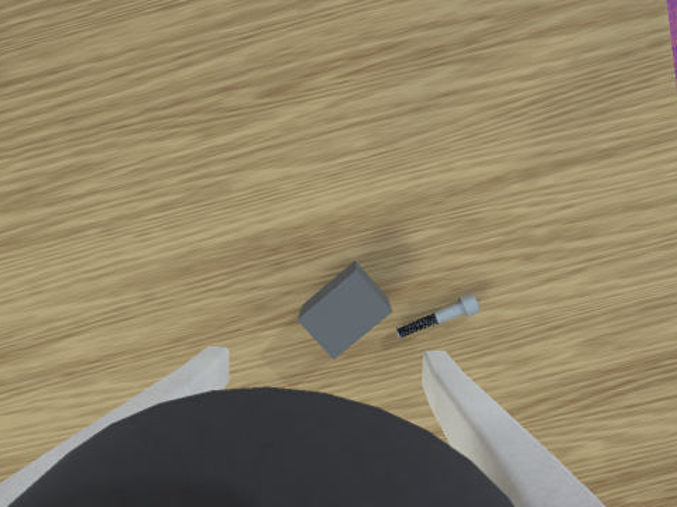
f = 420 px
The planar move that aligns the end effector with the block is 0.5 centimeters right and 0.1 centimeters up.
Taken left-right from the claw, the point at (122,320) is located 12.7 centimeters left.
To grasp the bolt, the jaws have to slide right.
